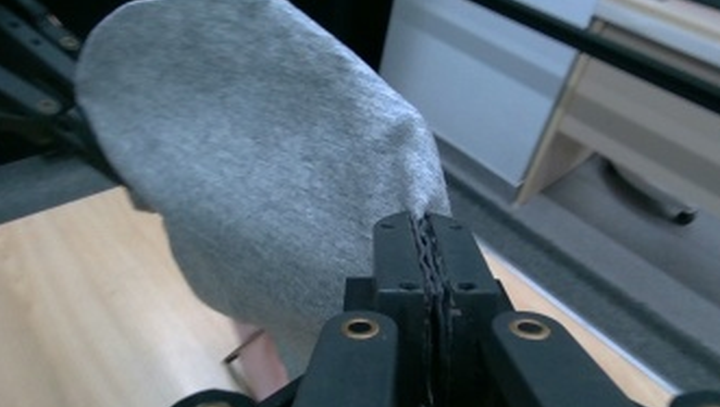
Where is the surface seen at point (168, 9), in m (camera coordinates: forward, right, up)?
(0.175, -0.069, 0.070)

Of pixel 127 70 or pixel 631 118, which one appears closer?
pixel 127 70

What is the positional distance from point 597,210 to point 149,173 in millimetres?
1809

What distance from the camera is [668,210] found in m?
1.747

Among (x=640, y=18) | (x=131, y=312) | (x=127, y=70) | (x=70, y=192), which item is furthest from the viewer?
(x=70, y=192)

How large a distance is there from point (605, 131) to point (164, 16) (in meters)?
1.455

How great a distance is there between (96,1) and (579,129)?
1366mm

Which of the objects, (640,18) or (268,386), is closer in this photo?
(268,386)

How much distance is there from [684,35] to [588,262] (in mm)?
709

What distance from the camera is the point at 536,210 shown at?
5.485 ft

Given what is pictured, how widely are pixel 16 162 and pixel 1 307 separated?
1289mm

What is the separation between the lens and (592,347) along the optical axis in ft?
1.721

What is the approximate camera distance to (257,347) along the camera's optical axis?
37.5 cm

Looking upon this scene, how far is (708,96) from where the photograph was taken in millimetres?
874

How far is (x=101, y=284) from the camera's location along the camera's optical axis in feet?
1.692

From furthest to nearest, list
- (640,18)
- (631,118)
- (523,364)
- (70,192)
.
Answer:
(70,192), (631,118), (640,18), (523,364)

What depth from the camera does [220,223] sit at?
0.170 m

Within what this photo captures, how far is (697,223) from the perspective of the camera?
1723 mm

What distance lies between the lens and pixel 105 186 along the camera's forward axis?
4.977 feet

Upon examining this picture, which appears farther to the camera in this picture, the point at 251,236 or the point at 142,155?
the point at 142,155

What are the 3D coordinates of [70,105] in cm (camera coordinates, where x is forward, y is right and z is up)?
(22.3, -13.3, 4.5)

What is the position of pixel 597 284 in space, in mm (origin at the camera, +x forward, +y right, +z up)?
(1426, 736, -250)

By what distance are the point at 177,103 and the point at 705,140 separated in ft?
4.615
